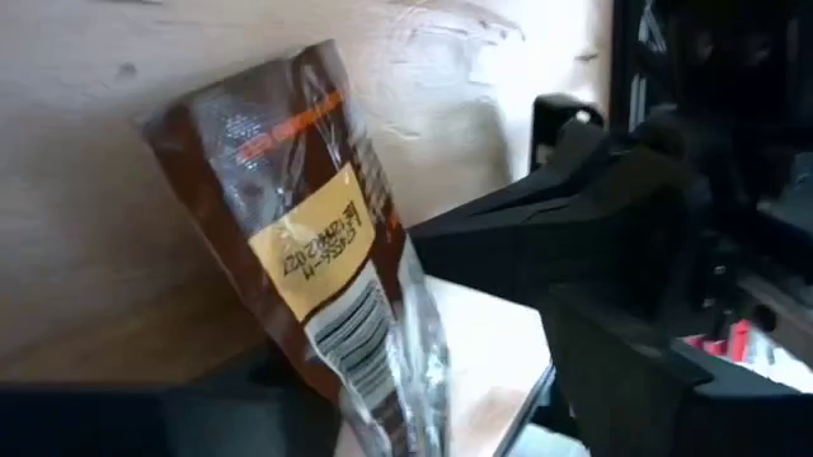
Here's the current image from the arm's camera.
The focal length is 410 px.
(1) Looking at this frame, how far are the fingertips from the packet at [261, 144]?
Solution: 6.5 cm
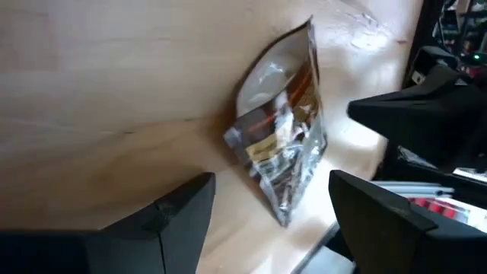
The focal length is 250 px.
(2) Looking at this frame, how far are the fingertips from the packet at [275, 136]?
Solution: 2.2 cm
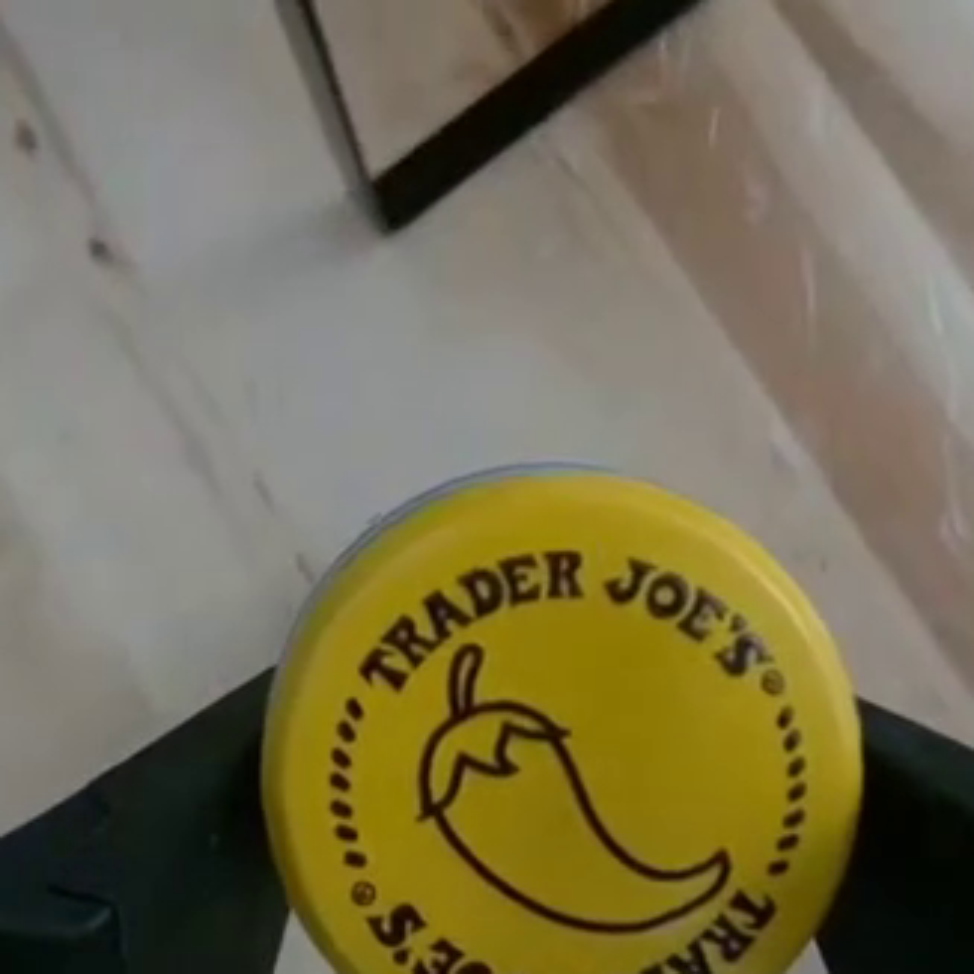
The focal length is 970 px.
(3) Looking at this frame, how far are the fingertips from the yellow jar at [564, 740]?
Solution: 3.5 cm
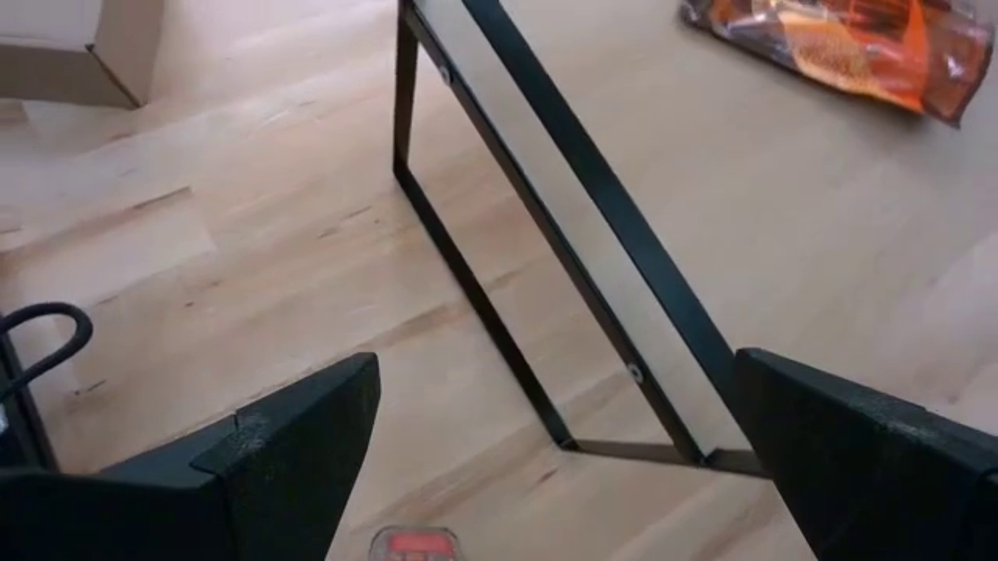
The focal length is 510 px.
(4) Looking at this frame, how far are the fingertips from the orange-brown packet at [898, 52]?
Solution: 21.4 cm
